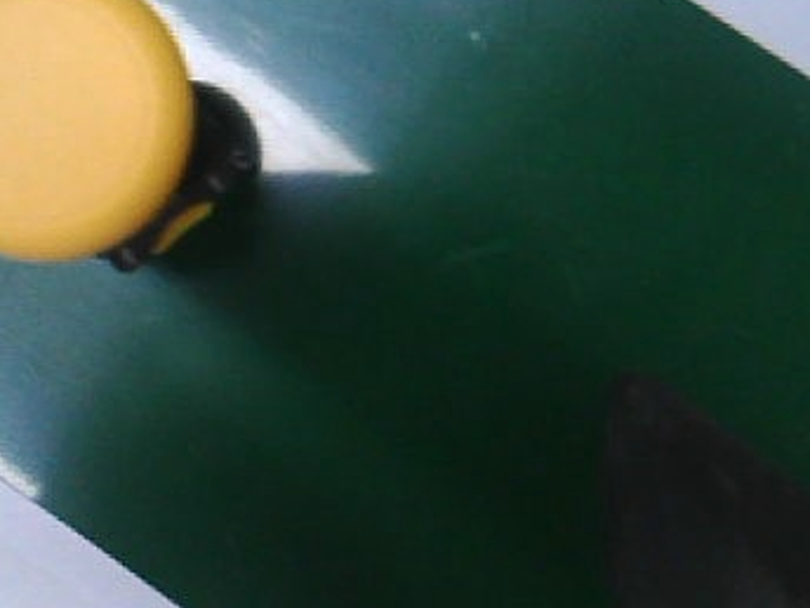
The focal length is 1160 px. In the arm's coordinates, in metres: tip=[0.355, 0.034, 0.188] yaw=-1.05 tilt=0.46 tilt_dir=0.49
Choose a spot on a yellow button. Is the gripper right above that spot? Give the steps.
Yellow button: pixel (43, 93)
Going straight down, the gripper lands at: (292, 392)
Offset right in the image ≈ -0.026 m
Offset up in the image ≈ 0.040 m
Image right, in the arm's axes = (cos(yaw), sin(yaw)) = (cos(-1.05), sin(-1.05)) = (0.498, -0.867)
Image up, in the arm's axes = (-sin(yaw), cos(yaw)) = (0.867, 0.498)
Move = offset right × image right + offset up × image up = -0.026 × (0.498, -0.867) + 0.040 × (0.867, 0.498) = (0.022, 0.042) m
Goal = tip + move = (0.355, 0.034) + (0.022, 0.042) = (0.377, 0.076) m
Length of the move = √(0.022² + 0.042²) = 0.047 m
Lined up (within 0.02 m)? 0.047 ≥ 0.02, so no
